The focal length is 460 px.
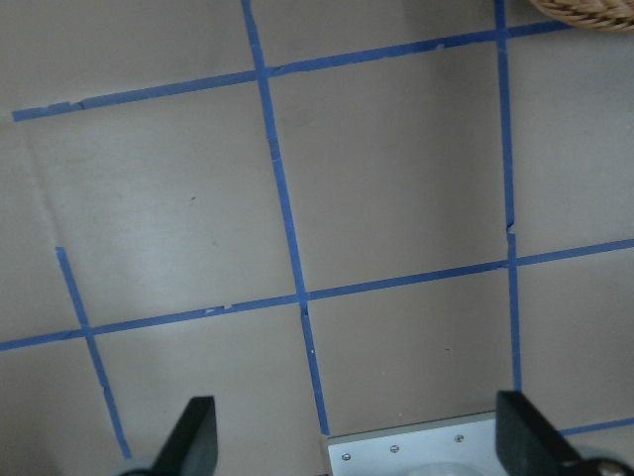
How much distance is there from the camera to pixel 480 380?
1.801ft

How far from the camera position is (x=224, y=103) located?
1.480ft

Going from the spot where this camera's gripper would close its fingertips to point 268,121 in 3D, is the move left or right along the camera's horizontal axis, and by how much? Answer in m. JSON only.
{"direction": "left", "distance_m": 0.062}

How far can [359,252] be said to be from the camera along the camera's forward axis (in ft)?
1.637

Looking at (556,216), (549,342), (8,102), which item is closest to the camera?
(8,102)

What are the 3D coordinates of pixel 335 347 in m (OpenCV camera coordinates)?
(0.019, 0.126, 0.530)

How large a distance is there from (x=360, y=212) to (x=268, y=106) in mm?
142

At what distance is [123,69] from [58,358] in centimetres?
32.7

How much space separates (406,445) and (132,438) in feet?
1.088

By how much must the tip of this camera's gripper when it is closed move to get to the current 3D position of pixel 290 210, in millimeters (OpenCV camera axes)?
(-42, -86, 323)

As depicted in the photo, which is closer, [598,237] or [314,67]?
[314,67]

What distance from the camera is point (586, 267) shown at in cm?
51.3

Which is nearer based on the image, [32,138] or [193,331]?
[32,138]

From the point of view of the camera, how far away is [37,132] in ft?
1.486

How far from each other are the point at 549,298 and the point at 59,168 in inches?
21.41

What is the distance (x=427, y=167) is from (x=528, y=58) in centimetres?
14.1

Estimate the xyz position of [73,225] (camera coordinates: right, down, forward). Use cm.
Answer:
(-25.6, -1.3, 48.0)

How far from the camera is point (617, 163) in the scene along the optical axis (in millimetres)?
482

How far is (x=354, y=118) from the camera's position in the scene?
18.09 inches

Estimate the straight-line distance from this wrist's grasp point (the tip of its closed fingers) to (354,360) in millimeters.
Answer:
386

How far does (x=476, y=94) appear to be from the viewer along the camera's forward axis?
45.8cm

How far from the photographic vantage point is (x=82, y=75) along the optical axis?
0.440m

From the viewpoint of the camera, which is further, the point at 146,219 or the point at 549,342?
the point at 549,342

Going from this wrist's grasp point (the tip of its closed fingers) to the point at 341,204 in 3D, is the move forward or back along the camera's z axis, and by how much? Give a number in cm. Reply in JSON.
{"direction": "forward", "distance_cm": 32.3}

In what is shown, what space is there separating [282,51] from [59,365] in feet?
1.393

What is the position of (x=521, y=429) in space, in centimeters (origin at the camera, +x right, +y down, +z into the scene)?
(5.5, 5.2, 12.6)

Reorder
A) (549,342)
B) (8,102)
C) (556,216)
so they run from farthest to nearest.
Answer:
(549,342), (556,216), (8,102)
